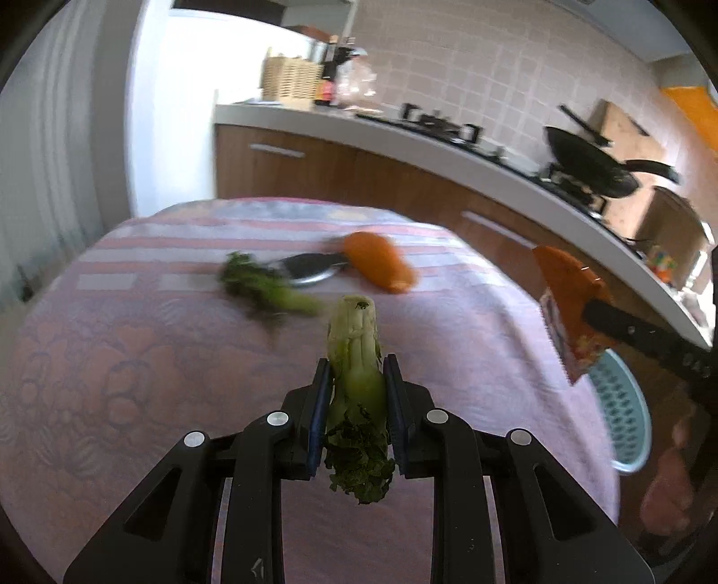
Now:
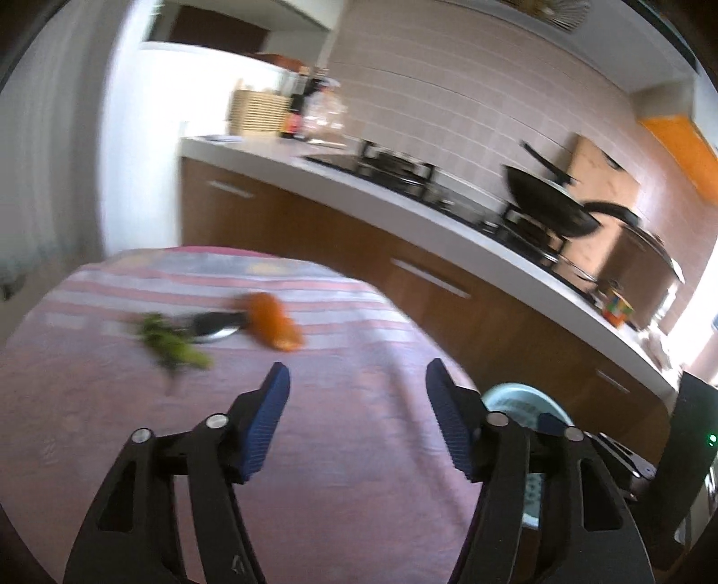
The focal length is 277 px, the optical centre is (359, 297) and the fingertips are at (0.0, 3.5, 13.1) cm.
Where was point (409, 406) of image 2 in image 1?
[525, 346]
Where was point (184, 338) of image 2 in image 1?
[278, 282]
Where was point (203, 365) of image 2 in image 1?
[309, 311]
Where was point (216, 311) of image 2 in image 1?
[309, 254]
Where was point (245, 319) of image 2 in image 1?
[347, 260]
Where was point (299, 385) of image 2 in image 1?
[420, 328]
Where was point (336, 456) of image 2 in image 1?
[477, 400]
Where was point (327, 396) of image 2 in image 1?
[450, 338]
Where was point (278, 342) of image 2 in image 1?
[392, 281]
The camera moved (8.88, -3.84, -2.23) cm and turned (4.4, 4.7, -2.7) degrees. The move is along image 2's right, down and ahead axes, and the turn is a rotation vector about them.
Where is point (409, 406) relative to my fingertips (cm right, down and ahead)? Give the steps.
In image 1: (525, 346)
Lens distortion: too large to triangulate
Estimated depth ~ 26.5 cm
Right of the camera ~ 5.2 cm
Down from the camera ~ 11.2 cm
Offset = (right, down, depth) - fingertips = (5.2, 11.2, 26.5) - (0.0, 3.5, 13.1) = (5.2, 7.7, 13.4) cm
Between the fingers? no
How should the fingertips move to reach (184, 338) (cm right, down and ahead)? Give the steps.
In image 1: (278, 282)
Lens distortion: too large to triangulate
Estimated depth ~ 21.7 cm
Right of the camera ~ -16.2 cm
Down from the camera ~ 3.8 cm
Offset = (right, down, depth) - fingertips = (-16.2, 3.8, 21.7) - (0.0, 3.5, 13.1) = (-16.2, 0.3, 8.6) cm
Between the fingers? no
